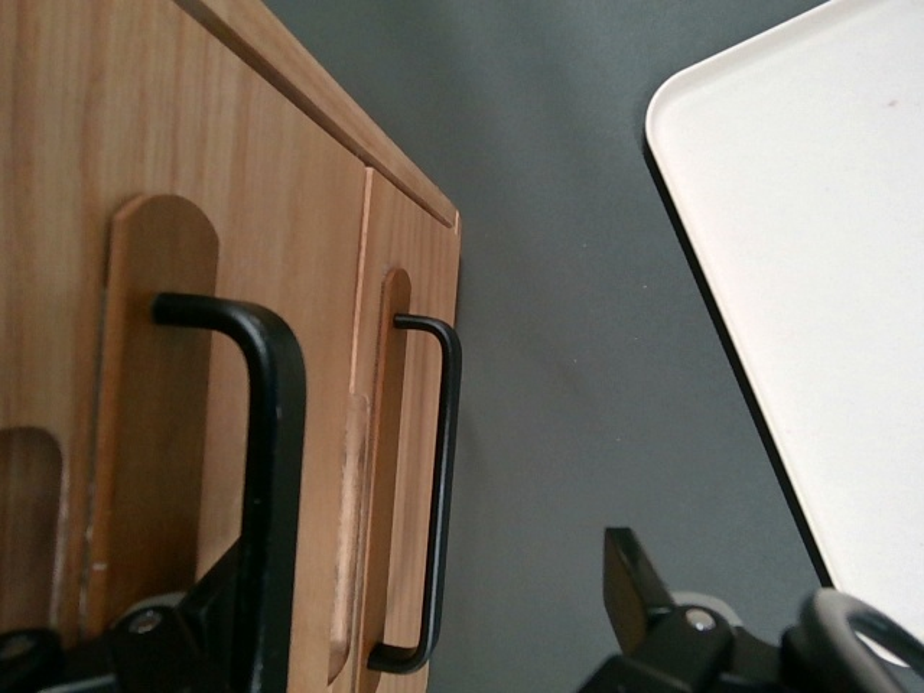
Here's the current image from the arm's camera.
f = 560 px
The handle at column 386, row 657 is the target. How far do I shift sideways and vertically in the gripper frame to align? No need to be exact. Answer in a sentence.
It's 3 cm left and 11 cm down in the gripper's frame.

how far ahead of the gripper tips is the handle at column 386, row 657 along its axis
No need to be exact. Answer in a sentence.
The gripper's remaining advance to be level with the handle at column 386, row 657 is 9 cm.

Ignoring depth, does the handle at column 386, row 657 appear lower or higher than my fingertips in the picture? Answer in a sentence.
The handle at column 386, row 657 is lower in the picture.

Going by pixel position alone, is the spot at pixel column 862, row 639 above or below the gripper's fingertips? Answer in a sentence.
In the image, the spot at pixel column 862, row 639 is below the gripper's fingertips.

